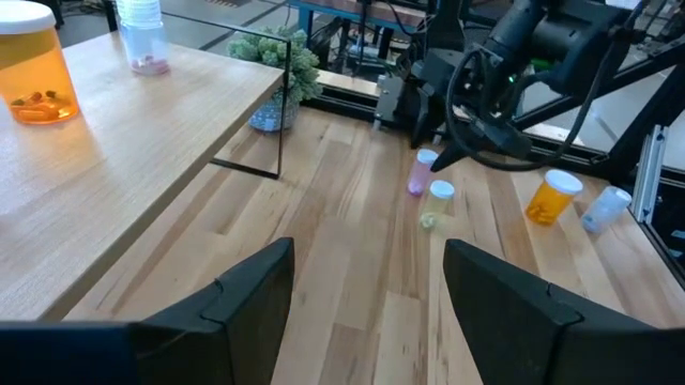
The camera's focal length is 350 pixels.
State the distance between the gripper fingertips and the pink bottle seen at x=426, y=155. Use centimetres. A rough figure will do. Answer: I estimate 36 cm.
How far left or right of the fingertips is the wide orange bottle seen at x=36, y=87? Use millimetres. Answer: Roughly 210 mm left.
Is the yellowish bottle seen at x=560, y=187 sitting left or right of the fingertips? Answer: From what I can see, right.
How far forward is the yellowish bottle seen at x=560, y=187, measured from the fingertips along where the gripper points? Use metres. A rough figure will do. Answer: Approximately 0.32 m.
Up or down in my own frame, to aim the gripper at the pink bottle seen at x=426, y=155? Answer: Move the gripper down.
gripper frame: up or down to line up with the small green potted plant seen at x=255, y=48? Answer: It's up in the gripper's frame.
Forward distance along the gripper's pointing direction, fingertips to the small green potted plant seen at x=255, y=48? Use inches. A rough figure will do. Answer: Roughly 16 in ahead of the tips.
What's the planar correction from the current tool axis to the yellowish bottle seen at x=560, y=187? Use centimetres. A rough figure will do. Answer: Move 26 cm right and 8 cm down.
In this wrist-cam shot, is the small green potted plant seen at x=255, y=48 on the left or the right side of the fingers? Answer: Left, that's it.
